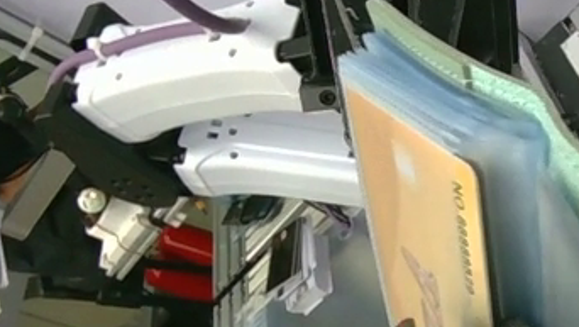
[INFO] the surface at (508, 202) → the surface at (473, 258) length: 0.013 m.
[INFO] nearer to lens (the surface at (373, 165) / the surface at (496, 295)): The surface at (496, 295).
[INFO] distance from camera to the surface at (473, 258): 0.133 m.
